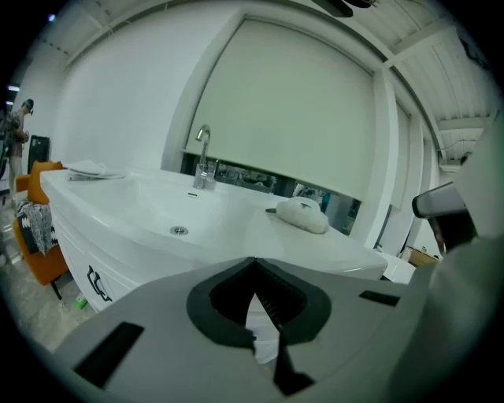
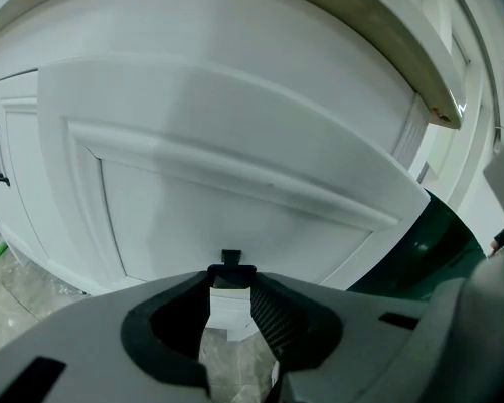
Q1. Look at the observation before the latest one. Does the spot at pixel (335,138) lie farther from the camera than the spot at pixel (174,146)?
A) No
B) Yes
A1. B

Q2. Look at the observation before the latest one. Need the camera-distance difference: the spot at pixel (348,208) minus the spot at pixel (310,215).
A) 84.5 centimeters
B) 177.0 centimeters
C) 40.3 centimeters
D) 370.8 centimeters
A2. A

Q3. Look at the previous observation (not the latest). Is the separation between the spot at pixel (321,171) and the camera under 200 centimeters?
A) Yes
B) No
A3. A

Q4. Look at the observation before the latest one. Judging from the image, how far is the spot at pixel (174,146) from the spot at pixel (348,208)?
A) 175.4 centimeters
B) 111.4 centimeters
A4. A

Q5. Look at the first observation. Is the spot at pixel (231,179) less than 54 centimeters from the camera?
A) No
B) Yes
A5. A

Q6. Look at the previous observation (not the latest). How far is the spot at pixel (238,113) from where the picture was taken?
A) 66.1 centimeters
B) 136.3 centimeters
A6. A

